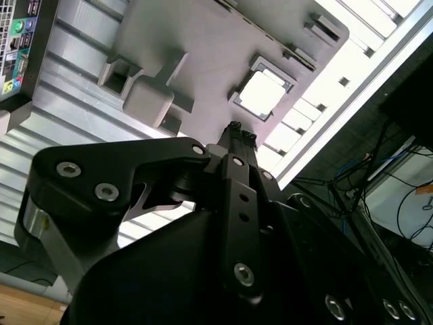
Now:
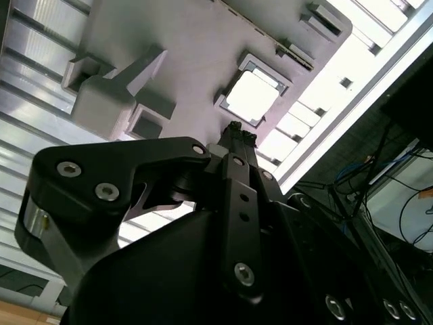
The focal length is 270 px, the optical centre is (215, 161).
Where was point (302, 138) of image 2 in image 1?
[304, 131]
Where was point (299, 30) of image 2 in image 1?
[303, 36]
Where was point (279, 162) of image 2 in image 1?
[284, 153]
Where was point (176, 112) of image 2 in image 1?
[194, 107]
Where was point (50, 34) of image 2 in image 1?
[86, 39]
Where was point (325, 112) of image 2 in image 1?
[325, 107]
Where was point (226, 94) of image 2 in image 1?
[240, 91]
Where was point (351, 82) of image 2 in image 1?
[348, 81]
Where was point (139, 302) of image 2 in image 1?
on the gripper
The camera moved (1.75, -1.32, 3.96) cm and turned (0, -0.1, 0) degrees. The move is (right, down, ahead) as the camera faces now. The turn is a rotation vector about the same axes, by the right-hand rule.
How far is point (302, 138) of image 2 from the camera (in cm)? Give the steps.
In image 1: (304, 131)
Lens distortion: small
Corrected for the turn = (304, 131) rotated by (0, 0.1, 0) degrees = (305, 131)
Disparity in y = 131 - 138 = -7 px, too small to triangulate
Estimated depth ~ 32.4 cm
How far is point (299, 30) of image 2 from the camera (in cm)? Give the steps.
In image 1: (303, 36)
Lens distortion: small
Corrected for the turn = (303, 36) rotated by (0, 0.1, 0) degrees = (304, 36)
Disparity in y = 36 - 30 = 6 px, too small to triangulate
Estimated depth ~ 25.3 cm
